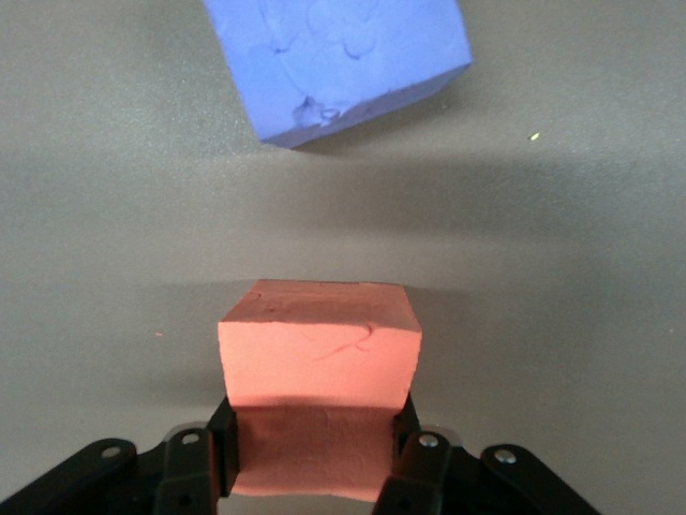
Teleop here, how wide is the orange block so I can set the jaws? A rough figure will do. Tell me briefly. Close to 0.06 meters.
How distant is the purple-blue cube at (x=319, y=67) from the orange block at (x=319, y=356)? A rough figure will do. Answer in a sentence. It's about 0.08 meters.
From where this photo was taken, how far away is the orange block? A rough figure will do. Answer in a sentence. Its depth is about 0.13 meters.
